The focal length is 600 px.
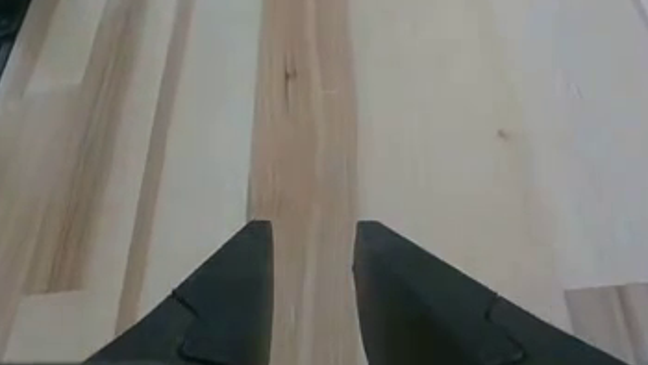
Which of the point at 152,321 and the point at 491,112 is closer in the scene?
the point at 152,321

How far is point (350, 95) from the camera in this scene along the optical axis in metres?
0.217

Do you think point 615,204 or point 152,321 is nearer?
point 152,321

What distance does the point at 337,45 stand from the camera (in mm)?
231

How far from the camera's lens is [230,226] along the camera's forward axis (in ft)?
0.666

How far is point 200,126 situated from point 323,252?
0.251 ft

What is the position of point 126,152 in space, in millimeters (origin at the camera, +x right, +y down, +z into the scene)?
(-79, -12, 235)

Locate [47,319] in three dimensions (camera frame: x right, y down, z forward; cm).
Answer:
(-9.7, 4.8, 20.5)

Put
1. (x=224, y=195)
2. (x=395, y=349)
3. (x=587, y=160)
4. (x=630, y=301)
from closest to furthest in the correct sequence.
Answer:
(x=395, y=349) < (x=630, y=301) < (x=587, y=160) < (x=224, y=195)

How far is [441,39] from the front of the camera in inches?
8.59

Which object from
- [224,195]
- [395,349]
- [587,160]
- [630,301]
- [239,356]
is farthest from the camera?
[224,195]

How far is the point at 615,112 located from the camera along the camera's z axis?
185 mm

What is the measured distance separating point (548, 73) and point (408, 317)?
0.142 m

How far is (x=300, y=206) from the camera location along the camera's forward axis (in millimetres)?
199

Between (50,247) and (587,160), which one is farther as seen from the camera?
(50,247)

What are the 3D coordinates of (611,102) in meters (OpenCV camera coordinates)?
(0.085, -0.024, 0.187)

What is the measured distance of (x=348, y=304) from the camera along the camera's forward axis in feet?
0.584

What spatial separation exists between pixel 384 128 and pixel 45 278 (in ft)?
0.439

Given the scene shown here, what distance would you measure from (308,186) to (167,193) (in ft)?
0.179

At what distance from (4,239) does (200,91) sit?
0.324 feet

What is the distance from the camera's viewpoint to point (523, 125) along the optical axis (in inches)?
7.54

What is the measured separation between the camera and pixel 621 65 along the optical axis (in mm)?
193

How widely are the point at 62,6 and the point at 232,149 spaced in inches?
6.30
